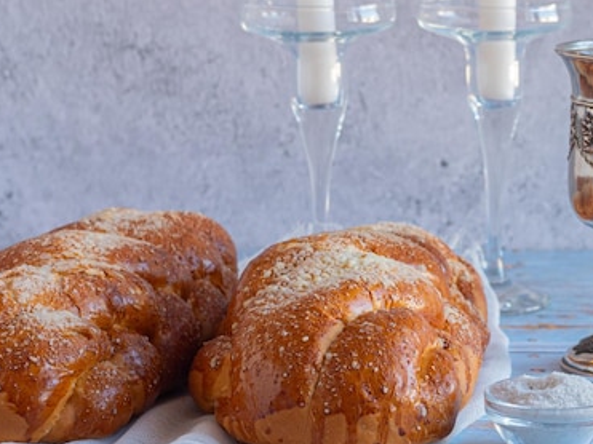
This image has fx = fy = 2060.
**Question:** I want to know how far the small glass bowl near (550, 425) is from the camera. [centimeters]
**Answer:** 90.9 cm

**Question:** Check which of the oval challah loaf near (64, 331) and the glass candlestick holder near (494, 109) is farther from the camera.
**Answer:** the glass candlestick holder

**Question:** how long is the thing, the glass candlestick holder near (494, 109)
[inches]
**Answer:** 6.5 in

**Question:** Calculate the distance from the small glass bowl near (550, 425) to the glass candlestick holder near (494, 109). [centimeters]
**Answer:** 26.6 cm

